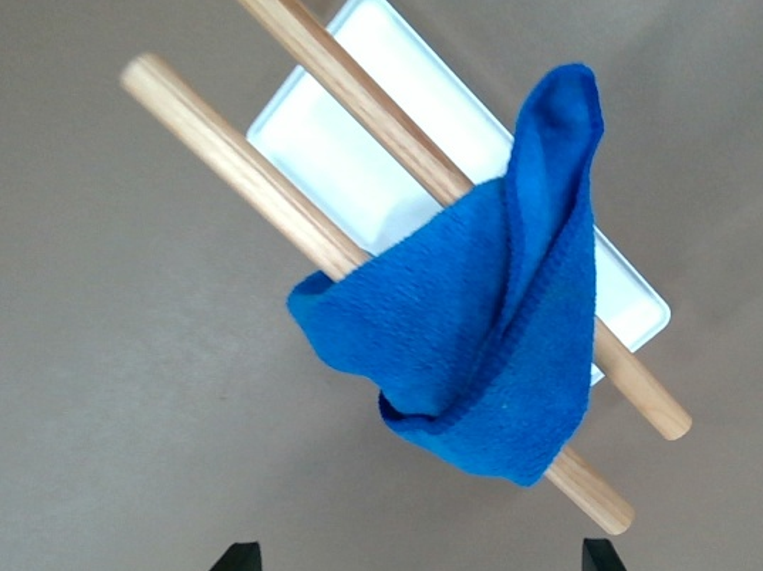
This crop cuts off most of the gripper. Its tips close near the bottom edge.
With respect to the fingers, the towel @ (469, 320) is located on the right.
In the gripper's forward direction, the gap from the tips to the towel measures 0.030 metres.
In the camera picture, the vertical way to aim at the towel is up.
